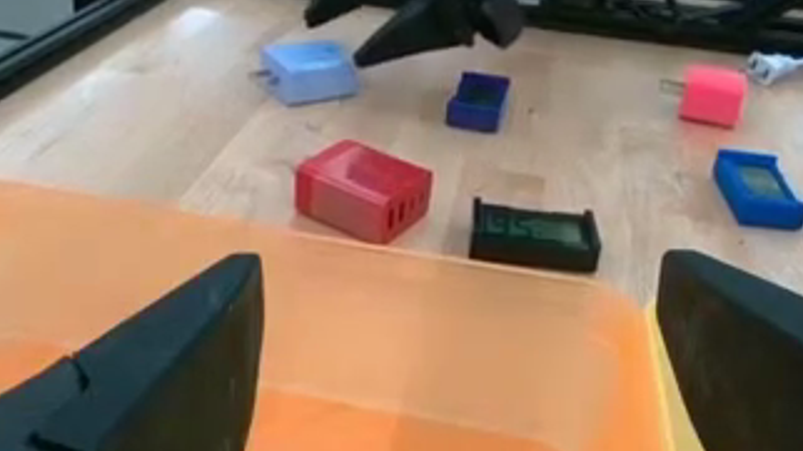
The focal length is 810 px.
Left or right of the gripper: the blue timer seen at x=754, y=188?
right
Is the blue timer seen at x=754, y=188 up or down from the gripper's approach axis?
down
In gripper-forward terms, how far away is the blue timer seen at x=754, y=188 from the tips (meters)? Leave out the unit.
0.319
